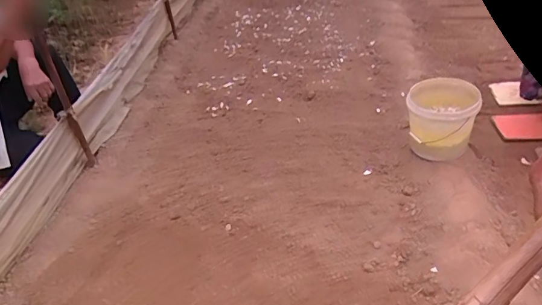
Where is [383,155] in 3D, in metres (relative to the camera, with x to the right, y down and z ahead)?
(0.426, 0.010, 1.484)

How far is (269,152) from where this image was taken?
1579 millimetres

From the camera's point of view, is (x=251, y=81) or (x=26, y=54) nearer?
(x=26, y=54)

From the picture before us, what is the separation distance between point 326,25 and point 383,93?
76.6cm

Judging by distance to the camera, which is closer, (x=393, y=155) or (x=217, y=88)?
(x=393, y=155)

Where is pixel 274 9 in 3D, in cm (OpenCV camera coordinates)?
(2.1, -92.7, 253.9)

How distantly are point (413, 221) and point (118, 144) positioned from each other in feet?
3.87

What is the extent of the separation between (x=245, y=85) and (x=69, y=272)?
1.12 meters

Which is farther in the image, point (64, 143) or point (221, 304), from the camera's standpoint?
point (64, 143)

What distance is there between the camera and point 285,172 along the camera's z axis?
1503mm

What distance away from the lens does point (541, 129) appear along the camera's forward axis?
1.42 m

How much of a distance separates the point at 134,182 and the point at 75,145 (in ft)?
0.81

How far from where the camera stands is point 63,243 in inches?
51.42

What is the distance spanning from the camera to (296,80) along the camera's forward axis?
192.4 centimetres

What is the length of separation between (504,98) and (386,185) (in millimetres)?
697

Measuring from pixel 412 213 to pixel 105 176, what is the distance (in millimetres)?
1110

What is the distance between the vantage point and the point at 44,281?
1.18 m

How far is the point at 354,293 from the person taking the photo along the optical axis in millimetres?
1113

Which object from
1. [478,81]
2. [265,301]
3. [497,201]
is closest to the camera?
[265,301]

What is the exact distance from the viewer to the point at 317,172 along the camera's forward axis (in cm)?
147.9

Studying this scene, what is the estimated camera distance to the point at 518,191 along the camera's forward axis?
1243 millimetres

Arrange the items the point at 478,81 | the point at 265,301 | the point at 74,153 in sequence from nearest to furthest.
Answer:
the point at 265,301, the point at 74,153, the point at 478,81

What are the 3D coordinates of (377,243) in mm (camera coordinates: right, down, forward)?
(331, 284, 1219)
